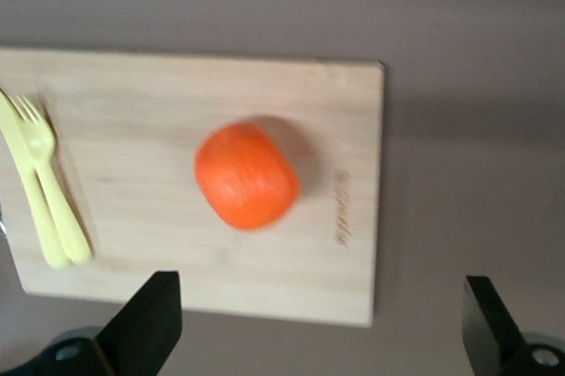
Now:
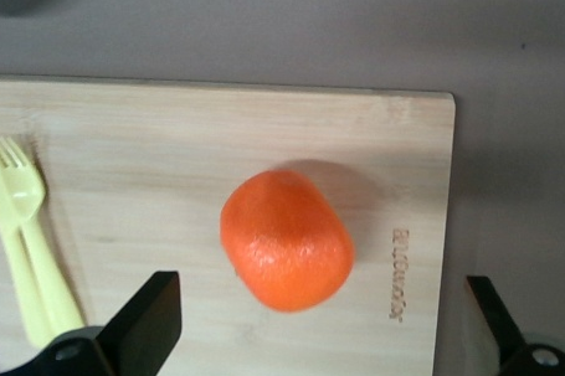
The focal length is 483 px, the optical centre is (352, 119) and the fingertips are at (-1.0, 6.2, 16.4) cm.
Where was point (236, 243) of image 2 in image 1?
[207, 180]
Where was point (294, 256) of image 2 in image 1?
[252, 190]
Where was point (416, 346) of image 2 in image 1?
[357, 265]
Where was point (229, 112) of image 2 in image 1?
[201, 76]
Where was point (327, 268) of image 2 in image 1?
[277, 199]
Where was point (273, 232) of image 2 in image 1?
[235, 172]
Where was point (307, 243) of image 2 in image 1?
[260, 180]
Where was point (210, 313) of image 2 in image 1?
[193, 239]
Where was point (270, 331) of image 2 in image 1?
[240, 254]
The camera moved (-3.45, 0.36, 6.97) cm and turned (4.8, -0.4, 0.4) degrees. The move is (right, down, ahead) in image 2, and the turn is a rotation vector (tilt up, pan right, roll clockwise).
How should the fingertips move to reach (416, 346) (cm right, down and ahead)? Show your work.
Same point in image 1: (357, 265)
Lens distortion: small
Corrected for the turn = (357, 265) rotated by (-4.8, 0.4, -0.4) degrees = (362, 310)
Parallax in x = 362 - 416 = -54 px
Pixels from centre = 362 - 352 = 10 px
Depth = (focal length · move right - pixels from centre · move ahead) / parallax = (483 · (-3.45) - 10 · 6.97) / (-54) = (-1666.35 - 69.7) / (-54) = -1736.05 / (-54) = 32.1 cm
Right of the camera ≈ 4.3 cm
Down from the camera ≈ 15.3 cm
From the fingertips = (right, down, depth) - fingertips = (4.3, 15.3, 32.1) - (-1.0, 6.2, 16.4) = (5.3, 9.1, 15.7) cm
Between the fingers? no
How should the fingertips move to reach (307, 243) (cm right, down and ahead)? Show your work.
Same point in image 1: (260, 180)
Lens distortion: small
Corrected for the turn = (260, 180) rotated by (-4.8, 0.4, -0.4) degrees = (263, 222)
Parallax in x = 263 - 307 = -44 px
Pixels from centre = 263 - 352 = -89 px
Depth = (focal length · move right - pixels from centre · move ahead) / parallax = (483 · (-3.45) - (-89) · 6.97) / (-44) = (-1666.35 - (-620.33)) / (-44) = -1046.02 / (-44) = 23.8 cm
Right of the camera = (x - centre x) · depth / focal length = (307 - 352) · 23.8 / 483 = -2.2 cm
Down from the camera = (y - centre y) · depth / focal length = (243 - 119) · 23.8 / 483 = 6.1 cm
From the fingertips = (right, down, depth) - fingertips = (-2.2, 6.1, 23.8) - (-1.0, 6.2, 16.4) = (-1.2, -0.1, 7.4) cm
Between the fingers? no
